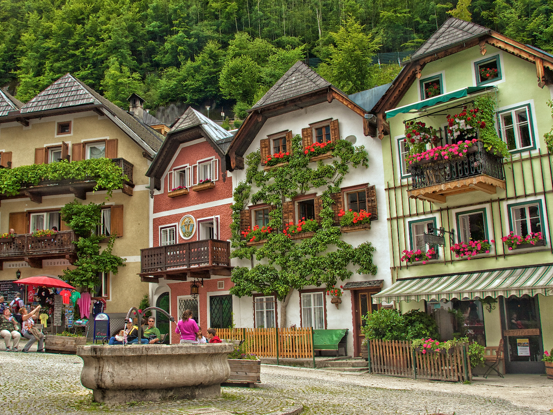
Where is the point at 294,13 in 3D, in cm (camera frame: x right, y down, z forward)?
(192, -2061, 6201)

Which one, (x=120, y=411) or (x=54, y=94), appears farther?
(x=54, y=94)

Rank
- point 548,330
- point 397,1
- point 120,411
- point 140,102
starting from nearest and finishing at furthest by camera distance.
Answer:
point 120,411, point 548,330, point 140,102, point 397,1

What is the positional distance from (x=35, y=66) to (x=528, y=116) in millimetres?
48342

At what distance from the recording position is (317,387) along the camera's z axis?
13.1m

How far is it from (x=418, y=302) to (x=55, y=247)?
16.1m

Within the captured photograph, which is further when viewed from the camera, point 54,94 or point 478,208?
point 54,94

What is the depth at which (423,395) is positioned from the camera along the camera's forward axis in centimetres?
1258

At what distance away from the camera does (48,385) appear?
11310mm

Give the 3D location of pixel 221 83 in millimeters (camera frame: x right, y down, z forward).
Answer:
(-4836, -10967, 51376)

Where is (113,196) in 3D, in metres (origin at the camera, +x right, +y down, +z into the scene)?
(-7.82, -0.55, 27.62)

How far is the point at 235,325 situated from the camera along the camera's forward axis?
23.8 metres

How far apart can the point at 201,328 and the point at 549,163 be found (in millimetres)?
14724

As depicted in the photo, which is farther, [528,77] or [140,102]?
[140,102]

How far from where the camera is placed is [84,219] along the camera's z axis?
26.7m

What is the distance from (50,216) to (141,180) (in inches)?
198

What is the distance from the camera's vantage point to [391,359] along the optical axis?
54.4 feet

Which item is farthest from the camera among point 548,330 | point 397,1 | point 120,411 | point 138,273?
point 397,1

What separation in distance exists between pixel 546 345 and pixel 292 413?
1095 centimetres

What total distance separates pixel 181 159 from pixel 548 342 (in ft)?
55.5

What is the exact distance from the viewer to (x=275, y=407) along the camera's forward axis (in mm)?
9202

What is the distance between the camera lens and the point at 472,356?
15.6 m

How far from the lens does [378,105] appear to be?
21105mm
